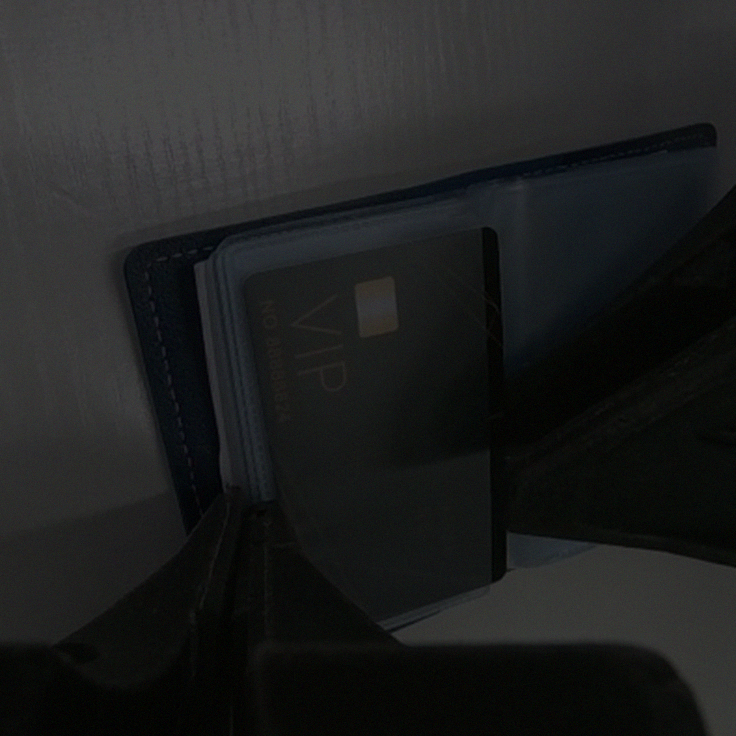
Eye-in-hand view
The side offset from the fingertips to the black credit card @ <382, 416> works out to three centimetres to the right.
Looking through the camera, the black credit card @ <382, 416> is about fifteen centimetres away.
